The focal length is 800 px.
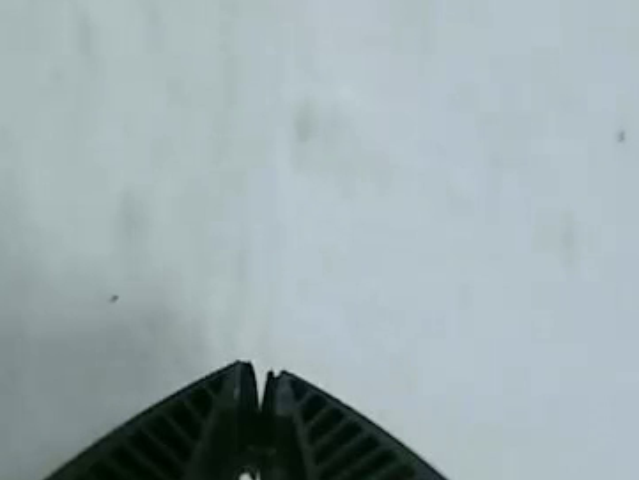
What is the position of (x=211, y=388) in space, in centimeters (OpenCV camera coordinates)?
(-1.6, 2.2, 11.9)

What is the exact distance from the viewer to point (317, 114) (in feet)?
0.505

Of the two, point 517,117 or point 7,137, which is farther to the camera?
point 517,117

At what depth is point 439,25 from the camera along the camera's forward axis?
166 millimetres

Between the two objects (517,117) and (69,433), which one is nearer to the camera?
(69,433)

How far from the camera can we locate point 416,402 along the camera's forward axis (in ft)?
0.523

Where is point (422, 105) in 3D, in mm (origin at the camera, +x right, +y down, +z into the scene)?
(21, -27, 163)

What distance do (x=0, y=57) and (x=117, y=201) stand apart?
3.0 cm

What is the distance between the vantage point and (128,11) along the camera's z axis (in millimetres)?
140

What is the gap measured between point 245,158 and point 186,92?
16mm

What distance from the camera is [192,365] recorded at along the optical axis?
0.142 metres

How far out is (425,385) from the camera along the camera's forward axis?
0.526 ft

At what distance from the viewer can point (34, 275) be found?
132 mm

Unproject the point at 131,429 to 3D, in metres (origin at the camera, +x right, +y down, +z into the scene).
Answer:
(-0.025, 0.026, 0.106)

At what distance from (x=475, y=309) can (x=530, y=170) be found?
33 mm

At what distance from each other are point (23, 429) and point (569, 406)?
11.2cm

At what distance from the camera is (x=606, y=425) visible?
17.8 cm

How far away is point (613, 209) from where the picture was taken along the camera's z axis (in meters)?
0.181

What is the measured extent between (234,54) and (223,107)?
0.40 inches

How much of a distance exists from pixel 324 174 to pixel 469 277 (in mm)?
38
